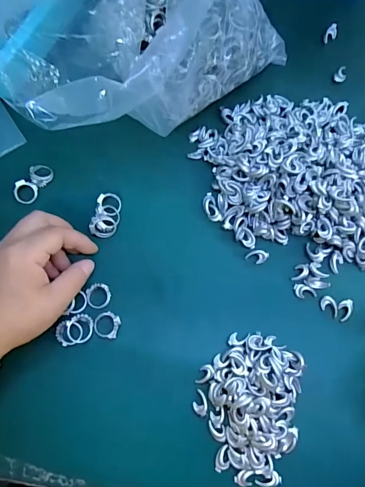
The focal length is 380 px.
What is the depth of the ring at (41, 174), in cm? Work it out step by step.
Endpoints: (29, 176), (53, 176)
Physical size ≈ 2.4 cm
Size in the image = 53 - 29 = 24 px
Distance from the camera = focal length × physical size / size in the image = 380 × 2.4 / 24 = 38.0 cm
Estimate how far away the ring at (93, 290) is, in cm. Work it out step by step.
Endpoints: (98, 283), (98, 309)
Physical size ≈ 2.3 cm
Size in the image = 309 - 283 = 26 px
Distance from the camera = focal length × physical size / size in the image = 380 × 2.3 / 26 = 33.6 cm
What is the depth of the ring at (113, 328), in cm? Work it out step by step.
Endpoints: (109, 311), (109, 339)
Physical size ≈ 2.5 cm
Size in the image = 339 - 311 = 28 px
Distance from the camera = focal length × physical size / size in the image = 380 × 2.5 / 28 = 33.9 cm
